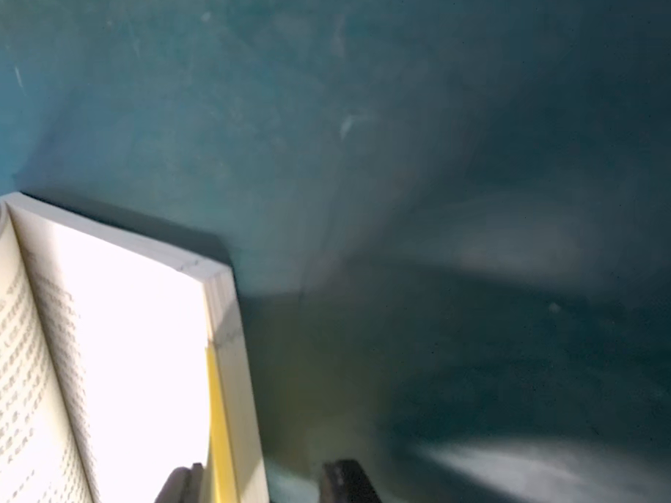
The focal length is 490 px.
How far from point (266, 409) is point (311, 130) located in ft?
0.21

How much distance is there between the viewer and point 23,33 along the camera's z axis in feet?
0.43

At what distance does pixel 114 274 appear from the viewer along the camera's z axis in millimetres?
126

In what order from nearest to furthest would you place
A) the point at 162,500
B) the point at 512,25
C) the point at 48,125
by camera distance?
the point at 512,25 < the point at 162,500 < the point at 48,125

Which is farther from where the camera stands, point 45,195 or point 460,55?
point 45,195

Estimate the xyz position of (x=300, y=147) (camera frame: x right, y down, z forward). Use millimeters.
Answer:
(-7, -17, 86)

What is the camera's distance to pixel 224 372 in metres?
0.11

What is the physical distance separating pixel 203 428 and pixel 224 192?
57 mm

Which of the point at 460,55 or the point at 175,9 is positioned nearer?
the point at 460,55

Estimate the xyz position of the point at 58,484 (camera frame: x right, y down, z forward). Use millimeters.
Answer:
(-107, 84, 177)

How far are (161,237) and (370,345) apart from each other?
2.43 inches

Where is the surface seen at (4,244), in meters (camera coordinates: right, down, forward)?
(-0.112, -0.002, 0.150)

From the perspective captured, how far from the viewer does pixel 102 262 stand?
128 mm

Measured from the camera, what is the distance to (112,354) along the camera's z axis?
0.466 feet

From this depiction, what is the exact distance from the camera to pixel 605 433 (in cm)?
7.3

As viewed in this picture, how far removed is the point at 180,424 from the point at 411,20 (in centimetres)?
10.7

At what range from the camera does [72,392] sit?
0.581 feet

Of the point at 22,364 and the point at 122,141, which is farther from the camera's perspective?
the point at 22,364

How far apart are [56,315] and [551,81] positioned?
0.17 m

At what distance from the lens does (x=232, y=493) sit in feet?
0.37

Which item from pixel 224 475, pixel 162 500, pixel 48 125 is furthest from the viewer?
pixel 48 125

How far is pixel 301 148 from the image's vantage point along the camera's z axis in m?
0.09

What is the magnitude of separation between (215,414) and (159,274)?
3.3 cm
